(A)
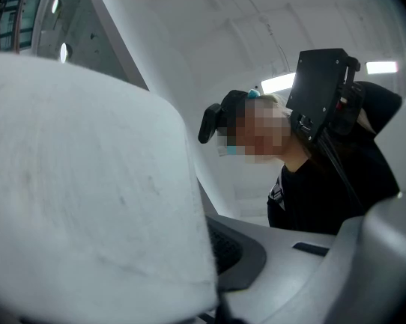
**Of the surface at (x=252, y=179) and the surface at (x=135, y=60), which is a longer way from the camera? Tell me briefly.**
The more distant is the surface at (x=252, y=179).

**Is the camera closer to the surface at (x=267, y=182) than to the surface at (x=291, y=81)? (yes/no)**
no

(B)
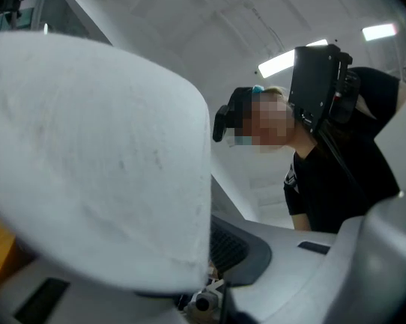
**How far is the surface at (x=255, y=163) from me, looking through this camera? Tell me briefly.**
Somewhere near 9 ft.

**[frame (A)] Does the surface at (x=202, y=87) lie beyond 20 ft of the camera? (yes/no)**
no

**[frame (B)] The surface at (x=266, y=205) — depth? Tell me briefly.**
The camera is 11 ft from the surface at (x=266, y=205).

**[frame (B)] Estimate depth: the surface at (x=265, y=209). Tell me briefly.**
Maybe 10 ft.

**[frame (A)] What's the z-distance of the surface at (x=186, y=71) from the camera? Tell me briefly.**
6 ft.

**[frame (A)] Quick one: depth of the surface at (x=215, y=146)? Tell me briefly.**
I'd say 9 ft.

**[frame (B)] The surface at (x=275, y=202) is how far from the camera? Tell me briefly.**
It's about 10 ft away.

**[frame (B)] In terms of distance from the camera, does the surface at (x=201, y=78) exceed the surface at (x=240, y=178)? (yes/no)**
no

